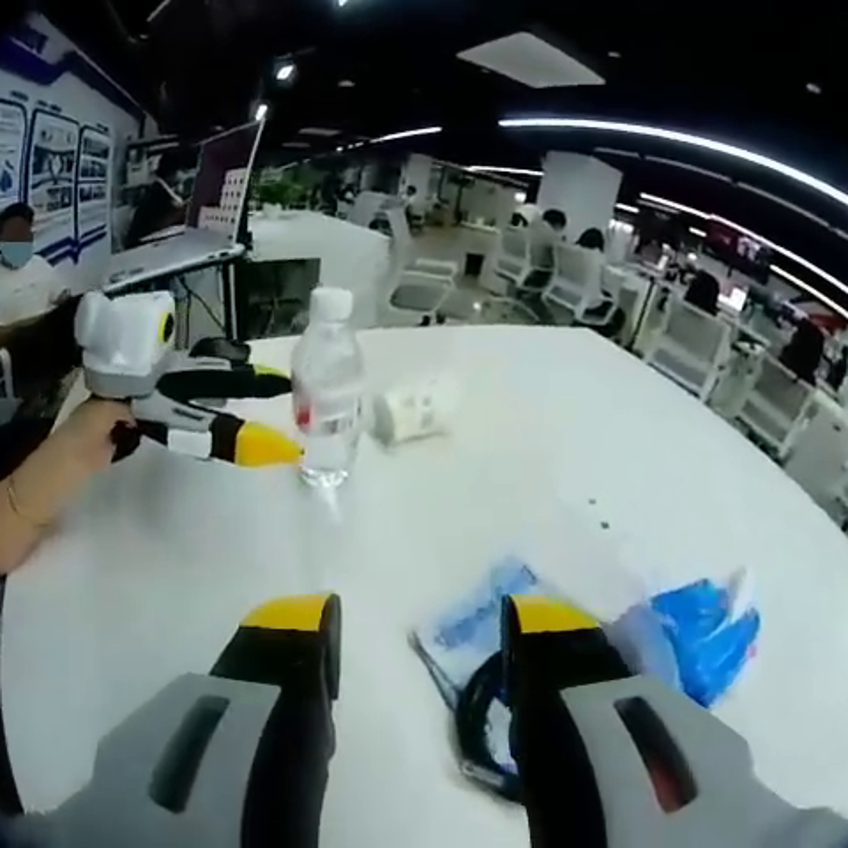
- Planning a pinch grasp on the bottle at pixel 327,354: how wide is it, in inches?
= 2.1
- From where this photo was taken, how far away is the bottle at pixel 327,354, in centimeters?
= 26.9
